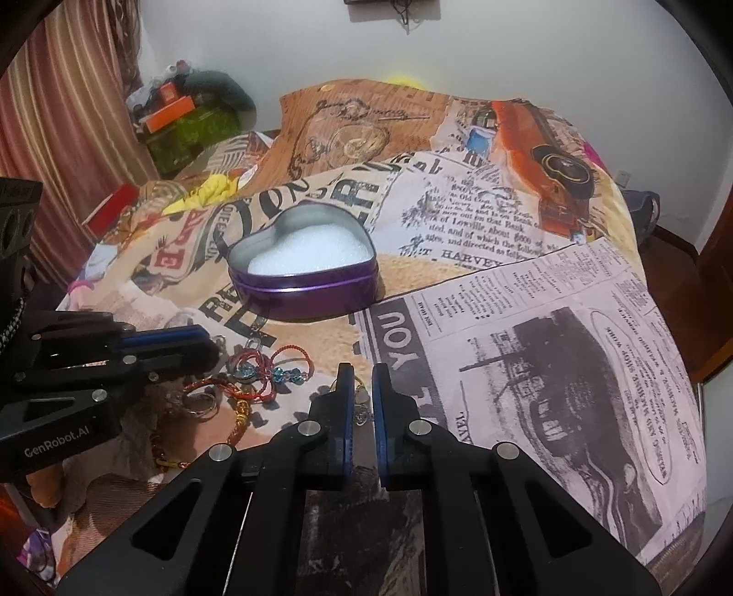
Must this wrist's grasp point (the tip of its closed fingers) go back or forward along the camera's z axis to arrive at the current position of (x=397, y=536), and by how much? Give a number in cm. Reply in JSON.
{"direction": "back", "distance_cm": 5.3}

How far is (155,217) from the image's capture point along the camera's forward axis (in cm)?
34.2

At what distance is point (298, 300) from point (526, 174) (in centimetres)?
48.5

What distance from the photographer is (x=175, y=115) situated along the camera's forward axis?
0.997 m

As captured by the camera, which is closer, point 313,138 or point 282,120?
point 313,138

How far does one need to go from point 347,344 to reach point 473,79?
136.8 cm

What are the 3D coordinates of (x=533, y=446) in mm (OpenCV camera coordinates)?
(86, 70, 106)

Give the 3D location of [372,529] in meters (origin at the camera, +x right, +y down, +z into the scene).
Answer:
(0.006, 0.086, 0.082)

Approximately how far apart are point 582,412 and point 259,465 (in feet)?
0.509

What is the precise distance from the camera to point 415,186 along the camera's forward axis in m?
0.255

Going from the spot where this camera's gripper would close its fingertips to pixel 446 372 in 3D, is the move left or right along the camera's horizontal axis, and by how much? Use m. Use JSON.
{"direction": "right", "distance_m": 0.046}

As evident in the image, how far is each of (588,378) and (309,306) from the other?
0.579 feet

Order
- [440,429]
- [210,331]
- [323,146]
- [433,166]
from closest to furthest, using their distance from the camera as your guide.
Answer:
1. [440,429]
2. [210,331]
3. [433,166]
4. [323,146]

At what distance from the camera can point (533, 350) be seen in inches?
5.50

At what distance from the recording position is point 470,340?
0.151 metres

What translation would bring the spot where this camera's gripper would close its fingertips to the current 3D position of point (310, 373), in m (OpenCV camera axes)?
(-0.027, 0.002, 0.023)

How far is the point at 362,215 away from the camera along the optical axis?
25.4 centimetres

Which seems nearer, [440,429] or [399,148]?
[440,429]

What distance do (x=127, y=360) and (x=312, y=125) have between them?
1.860 ft

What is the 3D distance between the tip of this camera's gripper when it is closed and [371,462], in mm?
39

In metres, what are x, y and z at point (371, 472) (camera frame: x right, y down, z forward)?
(0.006, 0.075, 0.109)

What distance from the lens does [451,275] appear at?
19.2cm

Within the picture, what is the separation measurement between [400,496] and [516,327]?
117 mm

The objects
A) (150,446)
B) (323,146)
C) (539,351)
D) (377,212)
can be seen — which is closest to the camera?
(150,446)

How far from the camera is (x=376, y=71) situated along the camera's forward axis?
3.329 feet

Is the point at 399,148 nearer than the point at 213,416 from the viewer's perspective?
No

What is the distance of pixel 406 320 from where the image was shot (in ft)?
0.563
